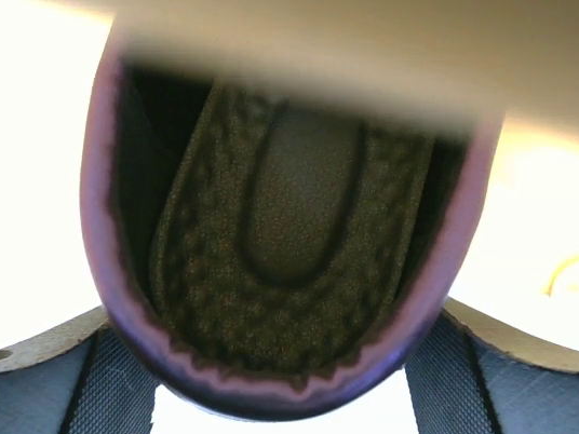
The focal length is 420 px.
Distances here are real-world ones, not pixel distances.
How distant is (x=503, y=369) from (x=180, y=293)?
0.211 ft

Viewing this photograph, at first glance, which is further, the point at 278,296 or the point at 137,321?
the point at 278,296

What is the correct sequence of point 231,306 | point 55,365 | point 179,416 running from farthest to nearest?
point 179,416 > point 231,306 > point 55,365

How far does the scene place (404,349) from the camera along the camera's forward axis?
0.077 m

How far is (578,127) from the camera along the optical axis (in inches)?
6.54

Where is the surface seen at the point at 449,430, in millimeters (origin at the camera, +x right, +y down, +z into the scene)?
(36, 48, 93)

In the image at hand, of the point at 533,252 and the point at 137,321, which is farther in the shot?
the point at 533,252

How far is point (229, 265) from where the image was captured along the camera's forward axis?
96 mm

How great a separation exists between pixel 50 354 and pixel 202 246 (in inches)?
1.42

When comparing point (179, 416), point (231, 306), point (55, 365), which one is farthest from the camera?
point (179, 416)

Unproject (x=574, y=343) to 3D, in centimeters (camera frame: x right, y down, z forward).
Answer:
(11.1, 4.9, 16.3)

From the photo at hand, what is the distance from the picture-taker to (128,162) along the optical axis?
83 mm

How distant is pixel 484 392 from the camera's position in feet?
0.251

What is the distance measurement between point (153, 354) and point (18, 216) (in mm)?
133

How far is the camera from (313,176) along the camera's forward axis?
10.0 centimetres

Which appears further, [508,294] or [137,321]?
[508,294]

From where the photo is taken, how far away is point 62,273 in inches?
6.62

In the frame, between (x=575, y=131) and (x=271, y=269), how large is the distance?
144 mm

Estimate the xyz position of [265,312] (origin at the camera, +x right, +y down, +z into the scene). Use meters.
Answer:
(-0.005, 0.021, 0.094)

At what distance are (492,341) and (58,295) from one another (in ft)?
0.516

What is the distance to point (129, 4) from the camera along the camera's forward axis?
0.174 meters

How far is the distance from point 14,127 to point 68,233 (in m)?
0.050

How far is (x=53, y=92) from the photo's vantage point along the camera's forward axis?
0.172m
